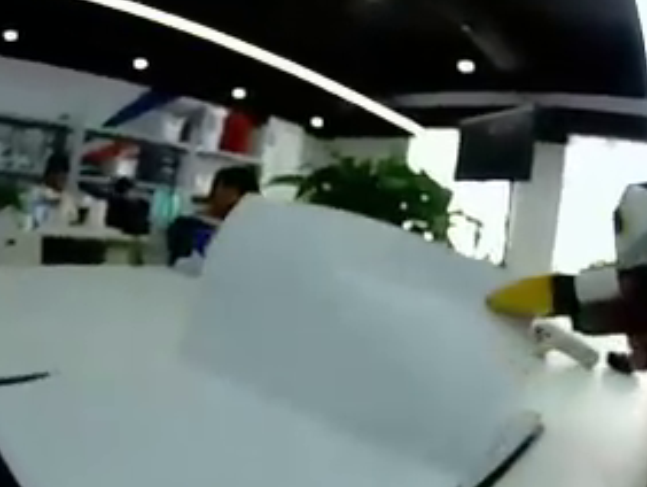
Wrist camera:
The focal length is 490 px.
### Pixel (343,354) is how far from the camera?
Roughly 36.2 cm

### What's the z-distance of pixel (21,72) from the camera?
Roughly 426.7 cm

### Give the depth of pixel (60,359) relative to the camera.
Roughly 39.2 cm

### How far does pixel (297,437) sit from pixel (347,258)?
Roughly 15.2 cm

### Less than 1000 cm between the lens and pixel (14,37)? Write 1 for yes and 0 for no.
1

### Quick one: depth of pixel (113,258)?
Roughly 340.9 cm

